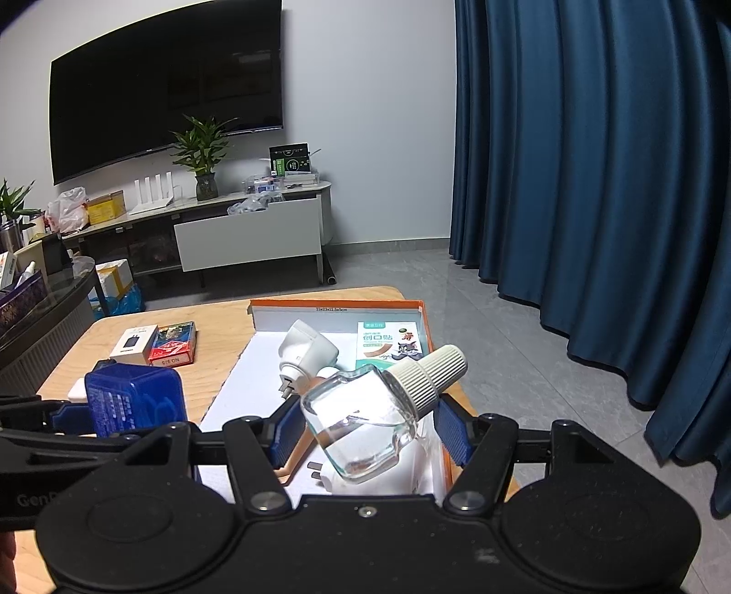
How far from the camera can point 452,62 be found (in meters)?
1.314

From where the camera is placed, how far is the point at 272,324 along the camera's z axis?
42.8 cm

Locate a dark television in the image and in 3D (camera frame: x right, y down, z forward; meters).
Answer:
(167, 98), at (-0.954, -1.063, 1.139)

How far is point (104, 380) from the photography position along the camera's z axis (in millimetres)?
125

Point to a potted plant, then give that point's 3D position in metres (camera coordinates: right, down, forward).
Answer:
[200, 155], at (-0.710, -0.709, 1.187)

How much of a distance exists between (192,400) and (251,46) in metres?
1.609

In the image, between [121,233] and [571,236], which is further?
[121,233]

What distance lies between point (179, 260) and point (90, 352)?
105.7 centimetres

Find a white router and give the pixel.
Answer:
(152, 205)

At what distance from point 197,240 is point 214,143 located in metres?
0.478

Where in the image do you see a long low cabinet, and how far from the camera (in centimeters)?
(246, 235), 122.1 centimeters

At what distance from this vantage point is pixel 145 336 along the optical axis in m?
0.385

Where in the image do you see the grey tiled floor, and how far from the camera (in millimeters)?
(457,311), 1264 millimeters

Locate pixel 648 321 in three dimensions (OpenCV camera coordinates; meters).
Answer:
(0.771, -0.004, 0.706)

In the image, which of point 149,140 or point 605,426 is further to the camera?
point 149,140

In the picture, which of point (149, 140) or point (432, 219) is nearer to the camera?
point (149, 140)

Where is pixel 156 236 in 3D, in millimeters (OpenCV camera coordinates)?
(-926, -378, 1243)

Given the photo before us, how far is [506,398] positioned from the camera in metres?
0.836

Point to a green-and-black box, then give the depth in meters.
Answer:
(289, 160), 1.421 meters

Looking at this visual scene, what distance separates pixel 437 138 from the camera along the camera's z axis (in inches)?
60.30

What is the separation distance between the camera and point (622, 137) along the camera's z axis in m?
0.599

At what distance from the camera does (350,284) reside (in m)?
1.494

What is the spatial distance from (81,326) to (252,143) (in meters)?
1.217
